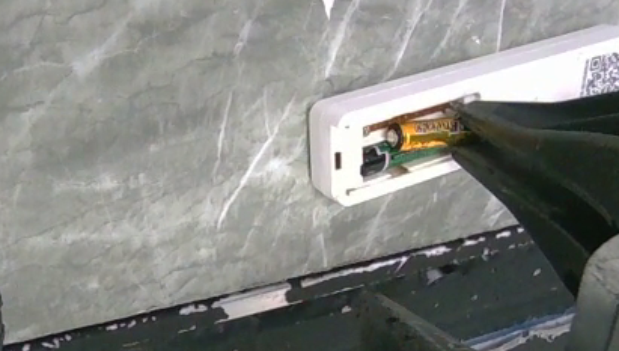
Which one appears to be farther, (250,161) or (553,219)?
(250,161)

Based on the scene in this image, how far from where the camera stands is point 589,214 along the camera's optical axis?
0.187 meters

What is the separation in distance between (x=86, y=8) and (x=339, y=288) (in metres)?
0.156

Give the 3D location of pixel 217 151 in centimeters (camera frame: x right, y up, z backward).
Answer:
(-3.2, 0.8, -22.4)

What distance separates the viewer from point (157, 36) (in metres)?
0.198

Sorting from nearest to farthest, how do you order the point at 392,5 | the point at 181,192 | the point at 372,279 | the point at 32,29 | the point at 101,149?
the point at 32,29, the point at 101,149, the point at 181,192, the point at 392,5, the point at 372,279

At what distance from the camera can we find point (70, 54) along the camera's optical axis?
0.607 ft

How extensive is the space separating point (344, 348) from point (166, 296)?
0.319 ft

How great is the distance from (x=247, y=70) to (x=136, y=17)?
43 millimetres

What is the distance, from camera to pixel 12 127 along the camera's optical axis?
0.182m

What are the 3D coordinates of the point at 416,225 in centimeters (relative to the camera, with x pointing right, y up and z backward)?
(4.5, -2.2, -29.1)

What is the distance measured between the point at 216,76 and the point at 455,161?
9.4 centimetres

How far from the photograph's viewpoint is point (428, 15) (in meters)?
0.252

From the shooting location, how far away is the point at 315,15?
0.226 meters

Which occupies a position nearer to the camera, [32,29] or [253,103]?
[32,29]

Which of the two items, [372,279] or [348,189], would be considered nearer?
[348,189]

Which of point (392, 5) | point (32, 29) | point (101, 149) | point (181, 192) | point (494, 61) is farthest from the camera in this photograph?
point (494, 61)

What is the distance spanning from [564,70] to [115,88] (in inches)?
6.79

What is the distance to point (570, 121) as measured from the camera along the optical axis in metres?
0.223

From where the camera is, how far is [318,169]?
0.240 m

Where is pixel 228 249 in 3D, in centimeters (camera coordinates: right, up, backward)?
(-3.1, -2.8, -24.1)

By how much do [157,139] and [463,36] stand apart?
0.127 metres

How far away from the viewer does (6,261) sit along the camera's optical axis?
0.195m
